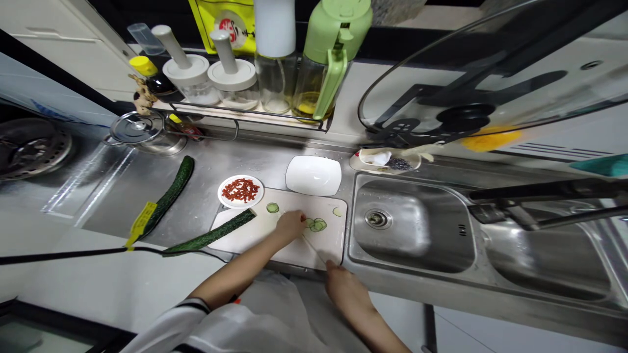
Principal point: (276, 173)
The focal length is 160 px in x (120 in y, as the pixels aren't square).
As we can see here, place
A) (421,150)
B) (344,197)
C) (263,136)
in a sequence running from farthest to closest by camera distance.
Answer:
(263,136), (344,197), (421,150)

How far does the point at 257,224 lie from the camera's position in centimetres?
48.1

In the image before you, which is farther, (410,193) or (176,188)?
(410,193)

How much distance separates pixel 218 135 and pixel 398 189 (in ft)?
2.753

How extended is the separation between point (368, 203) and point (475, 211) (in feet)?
1.130

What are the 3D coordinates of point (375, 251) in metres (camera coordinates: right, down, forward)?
(0.391, 0.408, 0.613)

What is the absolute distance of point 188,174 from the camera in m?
0.541

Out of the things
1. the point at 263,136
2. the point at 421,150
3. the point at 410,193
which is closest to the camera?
the point at 421,150

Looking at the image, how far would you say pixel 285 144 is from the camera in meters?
0.592

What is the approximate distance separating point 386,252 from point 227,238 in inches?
24.21

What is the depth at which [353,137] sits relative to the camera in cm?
49.5

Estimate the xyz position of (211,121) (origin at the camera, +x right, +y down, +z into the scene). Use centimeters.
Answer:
(-24.8, -26.8, 60.2)

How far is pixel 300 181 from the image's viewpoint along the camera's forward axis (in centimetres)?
52.5

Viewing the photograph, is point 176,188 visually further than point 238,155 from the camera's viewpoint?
No

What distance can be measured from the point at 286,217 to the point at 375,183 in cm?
49.2

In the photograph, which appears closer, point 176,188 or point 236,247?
point 236,247

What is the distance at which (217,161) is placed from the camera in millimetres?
590

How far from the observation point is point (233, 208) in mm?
493

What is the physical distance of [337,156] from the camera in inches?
22.54

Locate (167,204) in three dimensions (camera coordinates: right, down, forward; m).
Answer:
(-0.353, 0.136, 0.507)

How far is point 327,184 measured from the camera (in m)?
0.510

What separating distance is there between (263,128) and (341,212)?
0.457 meters

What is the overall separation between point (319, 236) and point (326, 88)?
47.5cm
